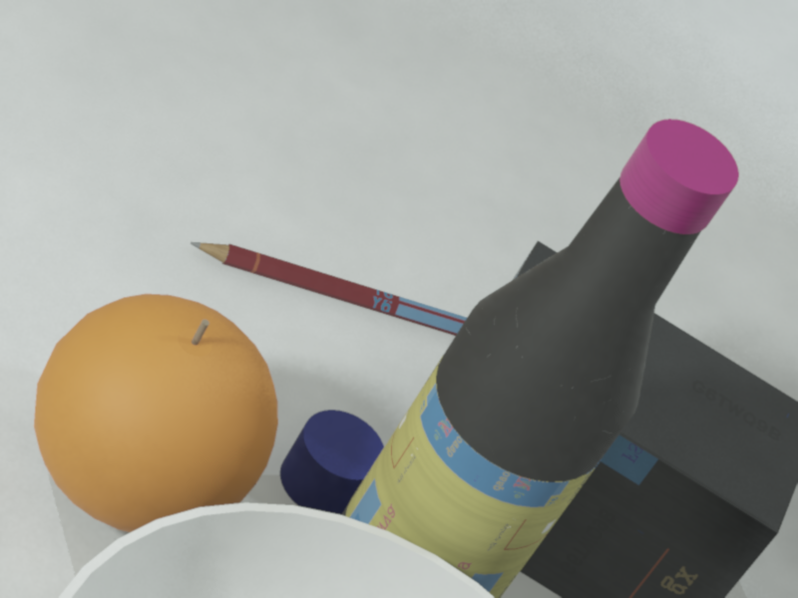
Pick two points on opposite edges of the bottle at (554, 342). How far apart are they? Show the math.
True span ≈ 5.7 cm
Edge pixels: (484, 297), (639, 396)
Apparent span = √((639 - 484)² + (396 - 297)²) = 184 px
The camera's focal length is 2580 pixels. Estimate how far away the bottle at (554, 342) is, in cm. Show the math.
Distance = focal length · true span / apparent span = 2580 · 5.7 / 184 = 79.9 cm
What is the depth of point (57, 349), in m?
0.849
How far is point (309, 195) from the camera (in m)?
1.026
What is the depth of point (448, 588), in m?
0.820
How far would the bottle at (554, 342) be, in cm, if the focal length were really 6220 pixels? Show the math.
Distance = focal length · true span / apparent span = 6220 · 5.7 / 184 = 192.7 cm
